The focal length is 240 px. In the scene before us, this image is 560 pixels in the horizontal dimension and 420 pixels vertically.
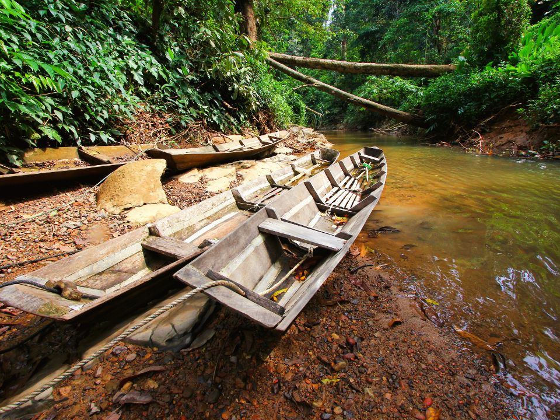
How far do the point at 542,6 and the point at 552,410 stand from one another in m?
19.9

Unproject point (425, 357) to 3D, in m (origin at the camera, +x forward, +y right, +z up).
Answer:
(1.58, 0.94, -0.96)

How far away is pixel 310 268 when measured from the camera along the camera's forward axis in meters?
2.40

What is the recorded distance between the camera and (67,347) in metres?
1.73

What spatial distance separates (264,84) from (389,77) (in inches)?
451

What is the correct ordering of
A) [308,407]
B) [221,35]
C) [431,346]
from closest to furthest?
[308,407] → [431,346] → [221,35]

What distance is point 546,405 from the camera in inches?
51.5

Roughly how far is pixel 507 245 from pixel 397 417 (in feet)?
8.38

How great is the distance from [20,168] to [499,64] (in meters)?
13.0

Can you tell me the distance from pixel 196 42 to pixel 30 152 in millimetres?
5394

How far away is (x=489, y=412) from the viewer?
1284 mm

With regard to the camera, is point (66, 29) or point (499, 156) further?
point (499, 156)

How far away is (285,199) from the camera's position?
10.2 ft

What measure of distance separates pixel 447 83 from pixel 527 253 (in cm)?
983

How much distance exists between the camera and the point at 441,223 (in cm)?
338

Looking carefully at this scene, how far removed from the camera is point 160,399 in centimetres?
139

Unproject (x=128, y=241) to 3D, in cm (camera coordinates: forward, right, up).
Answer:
(227, -142, -29)

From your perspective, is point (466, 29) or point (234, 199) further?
point (466, 29)

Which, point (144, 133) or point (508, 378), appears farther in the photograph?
point (144, 133)

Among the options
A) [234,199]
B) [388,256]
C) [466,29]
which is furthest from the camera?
[466,29]

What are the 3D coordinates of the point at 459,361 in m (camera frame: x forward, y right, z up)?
(1.54, 1.13, -0.96)

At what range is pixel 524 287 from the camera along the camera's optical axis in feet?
7.06

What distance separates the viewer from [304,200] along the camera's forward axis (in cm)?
353
